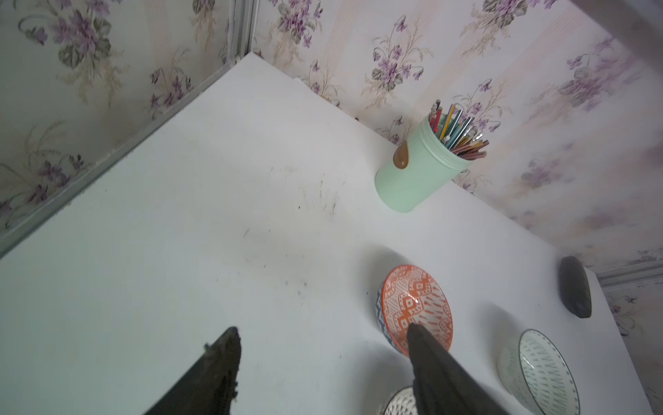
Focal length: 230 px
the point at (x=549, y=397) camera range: 0.366 meters.
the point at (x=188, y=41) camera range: 0.411 meters.
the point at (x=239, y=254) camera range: 0.316 meters.
